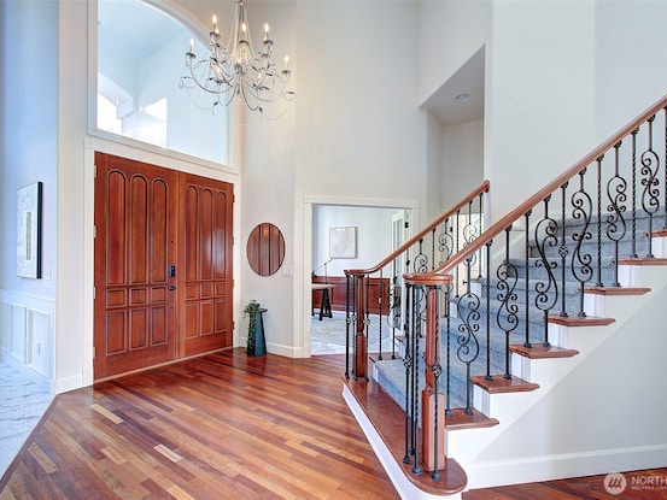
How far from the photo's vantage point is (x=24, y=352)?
3921 millimetres

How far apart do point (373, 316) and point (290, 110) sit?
15.5 feet

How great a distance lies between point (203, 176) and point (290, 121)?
1404 millimetres

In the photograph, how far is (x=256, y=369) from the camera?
415 cm

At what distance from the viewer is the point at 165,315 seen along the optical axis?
4.31 metres

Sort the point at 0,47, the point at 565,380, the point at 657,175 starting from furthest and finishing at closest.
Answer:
1. the point at 0,47
2. the point at 657,175
3. the point at 565,380

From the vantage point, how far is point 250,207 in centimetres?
512

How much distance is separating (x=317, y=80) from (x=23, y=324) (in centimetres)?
472

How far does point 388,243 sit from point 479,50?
470 centimetres

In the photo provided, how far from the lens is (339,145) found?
190 inches

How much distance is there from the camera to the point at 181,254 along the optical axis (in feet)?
14.7

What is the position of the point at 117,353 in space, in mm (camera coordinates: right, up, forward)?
(-2419, -1161, 3852)

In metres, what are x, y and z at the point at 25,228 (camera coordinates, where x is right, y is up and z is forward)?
(-3.48, 0.24, 3.87)

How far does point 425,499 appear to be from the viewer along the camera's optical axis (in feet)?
5.71

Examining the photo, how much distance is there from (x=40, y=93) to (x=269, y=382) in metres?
4.01

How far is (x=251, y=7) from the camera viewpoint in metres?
5.12

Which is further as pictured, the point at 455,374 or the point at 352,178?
the point at 352,178

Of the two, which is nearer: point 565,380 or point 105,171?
point 565,380

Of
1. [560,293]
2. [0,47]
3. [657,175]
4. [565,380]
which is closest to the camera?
[565,380]

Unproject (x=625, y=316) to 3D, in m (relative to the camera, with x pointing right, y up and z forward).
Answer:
(1.76, -0.40, 2.15)

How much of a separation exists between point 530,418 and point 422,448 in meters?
0.68

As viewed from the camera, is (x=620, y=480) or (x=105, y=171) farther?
(x=105, y=171)

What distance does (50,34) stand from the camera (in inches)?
141
